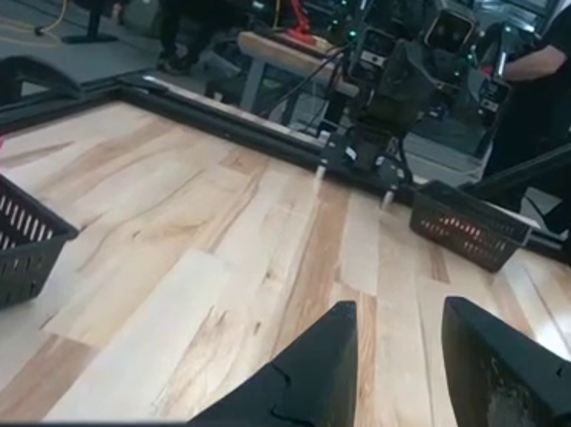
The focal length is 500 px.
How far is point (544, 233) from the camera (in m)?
0.81
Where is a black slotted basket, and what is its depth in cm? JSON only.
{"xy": [453, 219], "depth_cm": 63.1}
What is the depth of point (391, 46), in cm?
54.1
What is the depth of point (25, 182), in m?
0.43
